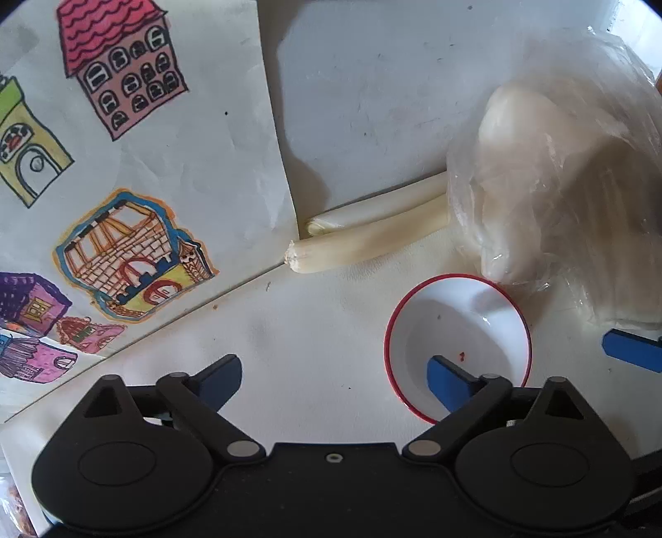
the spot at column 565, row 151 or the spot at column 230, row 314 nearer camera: The spot at column 565, row 151.
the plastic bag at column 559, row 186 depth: 0.10 m.
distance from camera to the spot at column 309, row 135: 0.14 m.
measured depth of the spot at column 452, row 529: 0.04 m.
